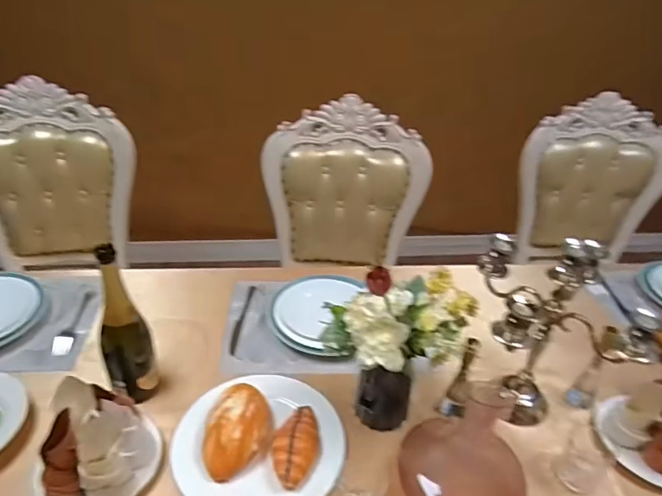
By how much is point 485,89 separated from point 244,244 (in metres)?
0.95

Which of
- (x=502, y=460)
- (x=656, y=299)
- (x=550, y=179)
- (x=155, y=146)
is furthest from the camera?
(x=550, y=179)

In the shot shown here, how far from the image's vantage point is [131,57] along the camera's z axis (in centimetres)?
137.8

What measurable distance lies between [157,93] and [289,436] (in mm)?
1038

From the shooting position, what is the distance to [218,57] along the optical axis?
1.42 metres

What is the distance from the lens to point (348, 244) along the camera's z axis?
1.71m

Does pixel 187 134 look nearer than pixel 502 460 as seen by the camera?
No

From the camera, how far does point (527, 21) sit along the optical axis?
4.600 feet

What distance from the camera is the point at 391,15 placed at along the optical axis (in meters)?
1.43

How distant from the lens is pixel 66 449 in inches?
28.10

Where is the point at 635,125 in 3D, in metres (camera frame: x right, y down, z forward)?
(1.059, -0.425, 1.744)

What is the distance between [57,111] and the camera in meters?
1.53

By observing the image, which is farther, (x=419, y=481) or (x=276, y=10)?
(x=276, y=10)

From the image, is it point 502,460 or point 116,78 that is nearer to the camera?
point 502,460

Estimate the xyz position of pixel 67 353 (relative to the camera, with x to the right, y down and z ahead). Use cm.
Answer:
(-53.5, 21.5, 102.1)

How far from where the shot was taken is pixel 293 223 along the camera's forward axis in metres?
1.69

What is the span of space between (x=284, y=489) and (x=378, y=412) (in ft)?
0.66

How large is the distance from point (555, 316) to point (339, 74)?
987mm

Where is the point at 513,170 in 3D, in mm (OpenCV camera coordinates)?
(649, -274, 1781)

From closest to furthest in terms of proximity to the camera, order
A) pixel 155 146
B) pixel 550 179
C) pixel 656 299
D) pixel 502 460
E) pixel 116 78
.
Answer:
1. pixel 502 460
2. pixel 656 299
3. pixel 116 78
4. pixel 155 146
5. pixel 550 179

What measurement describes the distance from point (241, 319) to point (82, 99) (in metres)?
0.94

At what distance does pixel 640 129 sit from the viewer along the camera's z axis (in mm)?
1744

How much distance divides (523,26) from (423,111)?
35.8 centimetres
